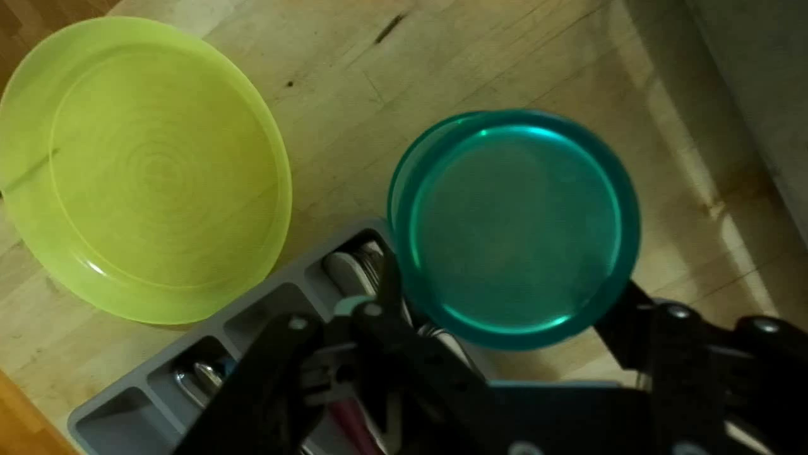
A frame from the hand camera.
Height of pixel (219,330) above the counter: 4.6 cm.
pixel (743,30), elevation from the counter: 7.8 cm.
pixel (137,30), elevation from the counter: 1.6 cm.
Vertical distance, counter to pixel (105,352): 0.0 cm.
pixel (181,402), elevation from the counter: 3.7 cm.
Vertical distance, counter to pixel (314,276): 3.6 cm.
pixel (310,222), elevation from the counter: 0.0 cm.
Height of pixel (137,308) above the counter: 1.7 cm.
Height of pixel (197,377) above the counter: 2.8 cm.
